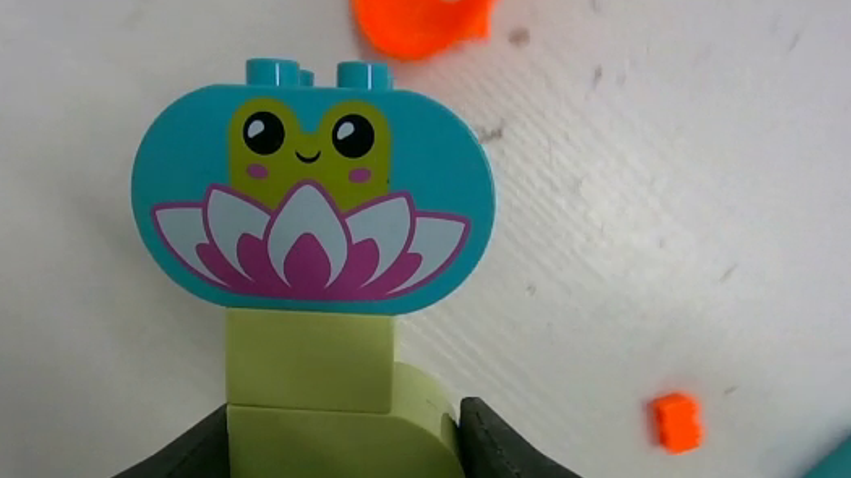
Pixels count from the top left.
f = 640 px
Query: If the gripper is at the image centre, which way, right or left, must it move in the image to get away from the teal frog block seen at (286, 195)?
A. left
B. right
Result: B.
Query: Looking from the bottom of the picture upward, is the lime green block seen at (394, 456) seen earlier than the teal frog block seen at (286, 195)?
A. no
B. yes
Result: B.
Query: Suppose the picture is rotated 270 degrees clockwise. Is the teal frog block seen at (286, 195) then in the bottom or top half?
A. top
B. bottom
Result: B.
